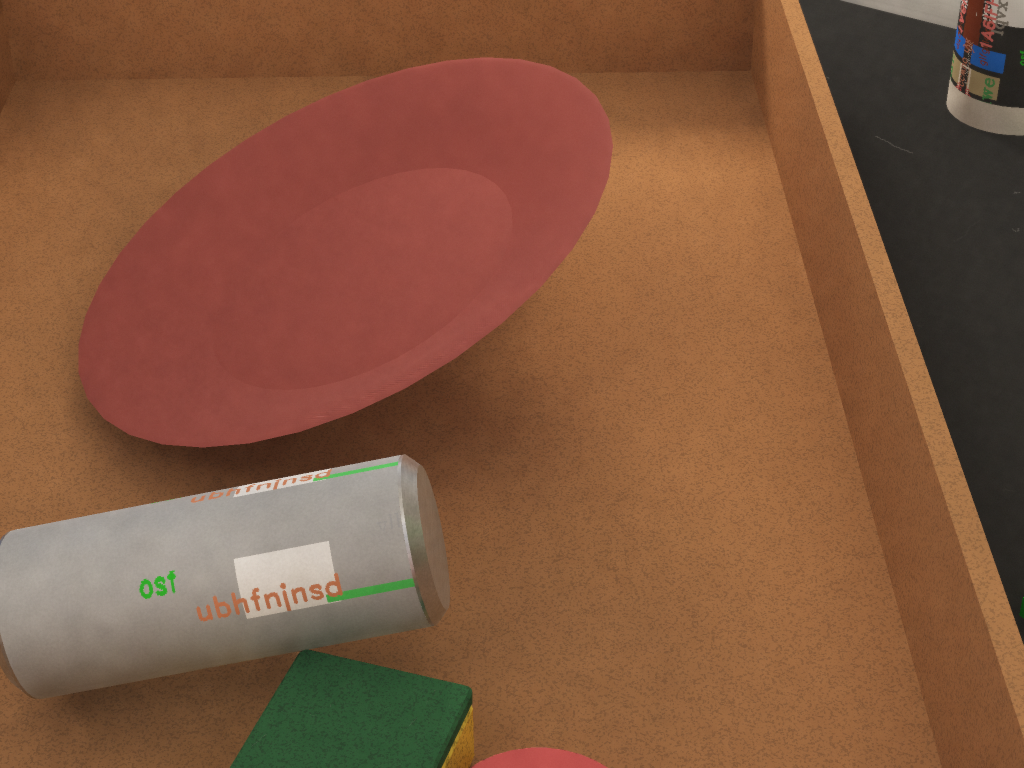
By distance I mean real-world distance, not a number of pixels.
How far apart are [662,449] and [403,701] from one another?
0.185 m

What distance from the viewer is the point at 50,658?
0.537 m

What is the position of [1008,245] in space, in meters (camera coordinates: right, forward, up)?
(0.221, 0.803, 0.062)

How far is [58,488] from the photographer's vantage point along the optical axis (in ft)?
2.175

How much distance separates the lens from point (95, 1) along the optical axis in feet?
3.006

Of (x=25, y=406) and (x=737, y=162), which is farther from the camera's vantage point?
(x=737, y=162)

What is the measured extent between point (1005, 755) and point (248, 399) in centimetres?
31.7

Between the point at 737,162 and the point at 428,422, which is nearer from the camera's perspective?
the point at 428,422

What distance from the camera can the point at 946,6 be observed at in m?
1.162

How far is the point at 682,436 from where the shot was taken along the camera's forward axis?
685 millimetres

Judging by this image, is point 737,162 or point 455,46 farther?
point 455,46

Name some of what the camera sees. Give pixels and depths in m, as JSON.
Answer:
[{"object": "can", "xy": [222, 578], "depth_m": 0.530}]

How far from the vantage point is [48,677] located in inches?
21.32

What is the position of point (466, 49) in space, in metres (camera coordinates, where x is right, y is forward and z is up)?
(-0.024, 0.934, 0.173)

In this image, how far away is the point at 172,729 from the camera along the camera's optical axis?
0.564 meters

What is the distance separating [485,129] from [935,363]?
0.207 m

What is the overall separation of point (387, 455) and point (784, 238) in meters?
0.230

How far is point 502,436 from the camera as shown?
2.252 feet
